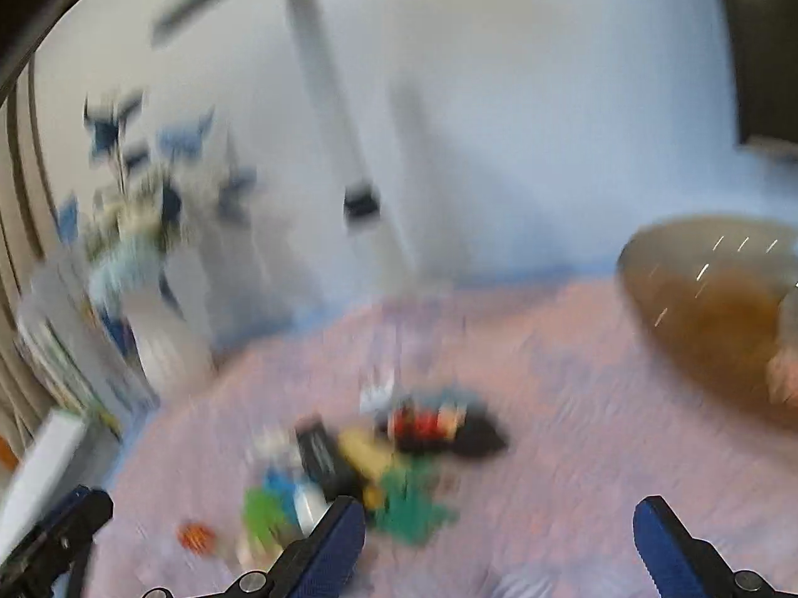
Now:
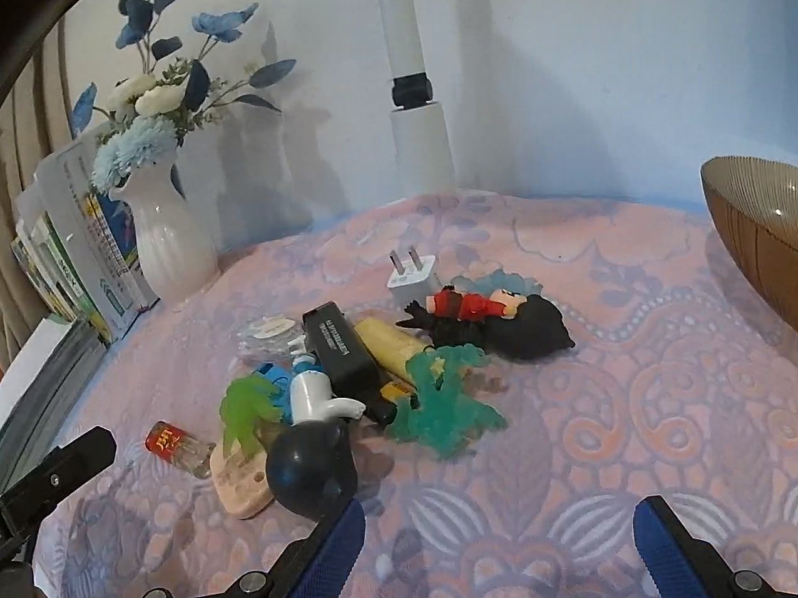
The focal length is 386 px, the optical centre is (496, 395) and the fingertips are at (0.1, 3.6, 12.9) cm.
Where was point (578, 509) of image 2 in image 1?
[512, 579]
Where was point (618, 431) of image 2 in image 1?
[545, 513]
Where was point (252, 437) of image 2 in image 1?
[269, 534]
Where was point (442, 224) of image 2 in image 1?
[402, 332]
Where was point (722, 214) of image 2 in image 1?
[642, 294]
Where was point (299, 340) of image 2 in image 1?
[296, 459]
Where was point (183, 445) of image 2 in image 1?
[213, 542]
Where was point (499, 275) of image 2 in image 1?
[448, 390]
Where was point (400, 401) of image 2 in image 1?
[377, 504]
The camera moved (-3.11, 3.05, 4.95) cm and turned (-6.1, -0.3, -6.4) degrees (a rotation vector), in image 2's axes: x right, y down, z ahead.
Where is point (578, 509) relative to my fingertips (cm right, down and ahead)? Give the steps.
Same point in image 1: (512, 579)
Lens distortion: small
With the camera's turn undone = (512, 579) rotated by (6.1, 0.3, 6.4) degrees = (496, 532)
Disparity in x = 496 − 578 = -82 px
Pixels from centre = 496 − 496 = 0 px
Depth = (focal length × move right − pixels from centre × move ahead) ÷ disparity = (386 × (-3.11) − 0 × 4.95) ÷ (-82) = (-1200.46 − 0) ÷ (-82) = -1200.46 ÷ (-82) = 14.6 cm
Right of the camera ≈ 3.2 cm
Down from the camera ≈ 4.5 cm
Offset = (right, down, depth) − fingertips = (3.2, 4.5, 14.6) − (0.1, 3.6, 12.9) = (3.1, 0.9, 1.7) cm
Between the fingers? maybe
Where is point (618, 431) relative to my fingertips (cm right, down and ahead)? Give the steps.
Same point in image 1: (545, 513)
Lens distortion: small
With the camera's turn undone = (545, 513) rotated by (6.1, 0.3, 6.4) degrees = (535, 474)
Disparity in x = 535 − 618 = -83 px
Pixels from centre = 535 − 496 = 39 px
Depth = (focal length × move right − pixels from centre × move ahead) ÷ disparity = (386 × (-3.11) − 39 × 4.95) ÷ (-83) = (-1200.46 − 193.05) ÷ (-83) = -1393.51 ÷ (-83) = 16.8 cm
Right of the camera ≈ 5.5 cm
Down from the camera ≈ 1.6 cm
Offset = (right, down, depth) − fingertips = (5.5, 1.6, 16.8) − (0.1, 3.6, 12.9) = (5.4, -2.0, 3.9) cm
Between the fingers? no
